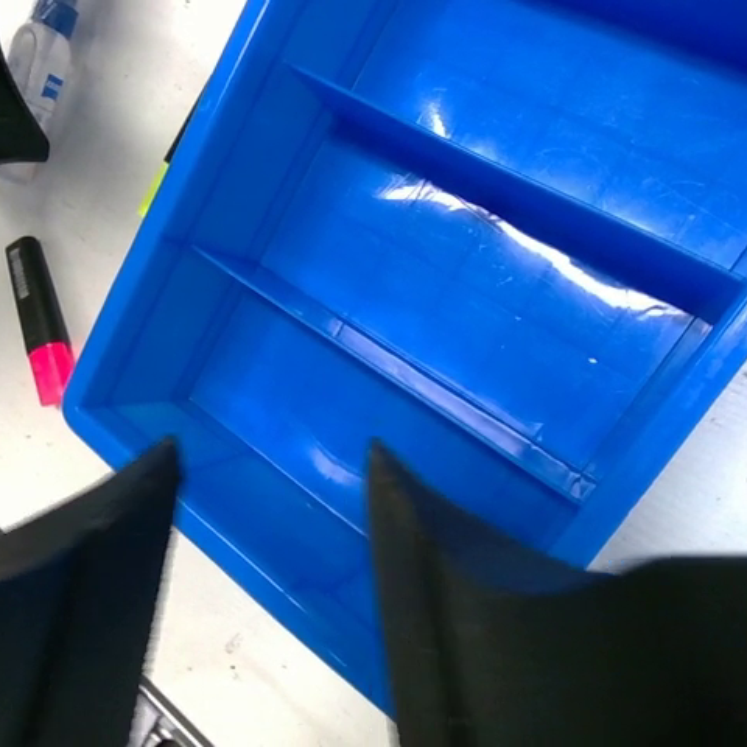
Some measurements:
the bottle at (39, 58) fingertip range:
31.2 cm
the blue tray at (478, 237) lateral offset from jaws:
8.4 cm right
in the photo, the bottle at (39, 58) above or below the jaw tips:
above
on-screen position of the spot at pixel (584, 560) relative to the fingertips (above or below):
below
